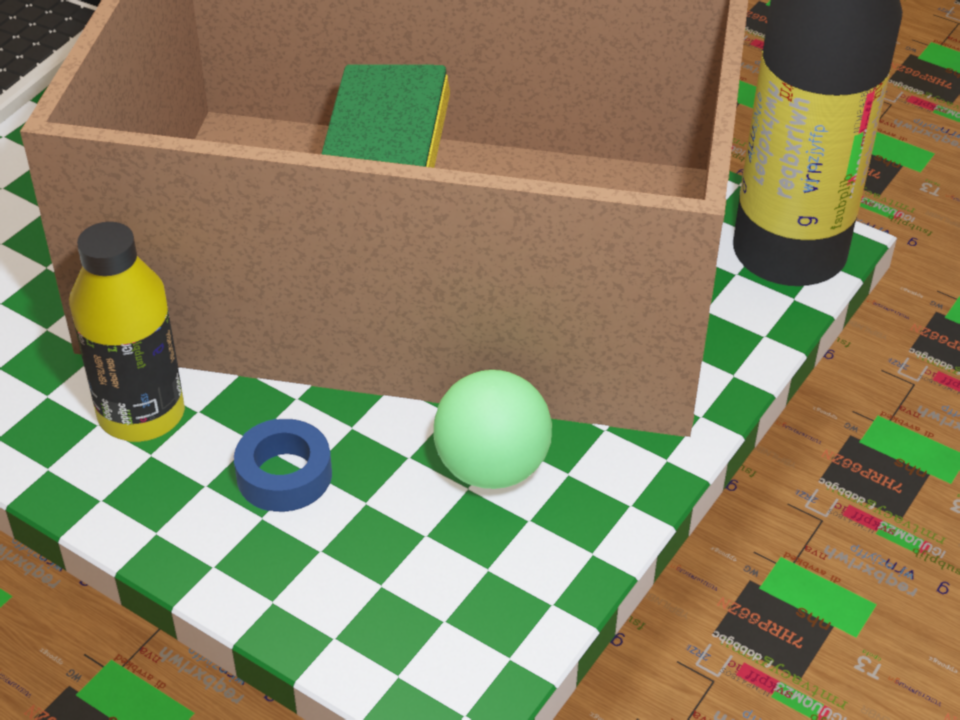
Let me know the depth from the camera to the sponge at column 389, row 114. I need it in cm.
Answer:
Around 101.7 centimeters.
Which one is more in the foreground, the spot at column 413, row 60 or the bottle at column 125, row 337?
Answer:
The bottle at column 125, row 337.
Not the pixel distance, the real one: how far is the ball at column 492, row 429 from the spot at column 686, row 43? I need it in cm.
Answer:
Around 32.8 centimeters.
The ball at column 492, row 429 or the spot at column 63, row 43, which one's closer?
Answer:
The ball at column 492, row 429.
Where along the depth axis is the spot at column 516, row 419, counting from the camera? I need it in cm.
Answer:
Around 87.6 centimeters.
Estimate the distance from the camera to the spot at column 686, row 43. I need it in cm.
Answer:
Around 105.2 centimeters.
